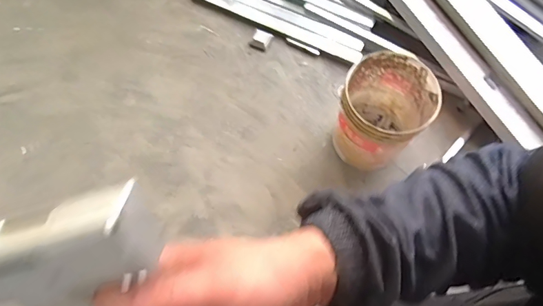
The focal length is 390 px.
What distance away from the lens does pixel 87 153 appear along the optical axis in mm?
1551

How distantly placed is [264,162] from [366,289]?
1244 mm

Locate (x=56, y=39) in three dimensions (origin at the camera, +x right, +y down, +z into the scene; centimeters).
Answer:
(-91.9, -48.5, 166.5)

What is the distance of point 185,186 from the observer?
1.431m

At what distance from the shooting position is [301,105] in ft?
5.186

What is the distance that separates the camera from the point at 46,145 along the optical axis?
1554 millimetres

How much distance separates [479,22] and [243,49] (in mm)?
938

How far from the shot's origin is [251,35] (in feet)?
5.478

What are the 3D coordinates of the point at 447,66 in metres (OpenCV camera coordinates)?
(0.681, -0.334, 1.504)

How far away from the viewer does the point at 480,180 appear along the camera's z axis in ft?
1.025

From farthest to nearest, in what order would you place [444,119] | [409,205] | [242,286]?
1. [444,119]
2. [409,205]
3. [242,286]

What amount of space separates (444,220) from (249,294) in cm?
16.6

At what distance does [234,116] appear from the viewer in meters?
1.573

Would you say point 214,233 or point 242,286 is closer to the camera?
point 242,286

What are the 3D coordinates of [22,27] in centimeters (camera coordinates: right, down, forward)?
(-107.6, -54.0, 167.9)

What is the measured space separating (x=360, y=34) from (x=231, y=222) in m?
0.950

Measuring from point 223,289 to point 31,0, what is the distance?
6.554ft

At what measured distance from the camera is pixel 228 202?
142.0 cm

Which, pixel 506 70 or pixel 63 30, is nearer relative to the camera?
pixel 506 70

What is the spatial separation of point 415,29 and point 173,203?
1.162 metres

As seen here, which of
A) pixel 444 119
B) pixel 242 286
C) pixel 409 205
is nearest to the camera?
pixel 242 286

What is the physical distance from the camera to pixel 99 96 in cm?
163.8

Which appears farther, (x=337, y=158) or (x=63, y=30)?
(x=63, y=30)
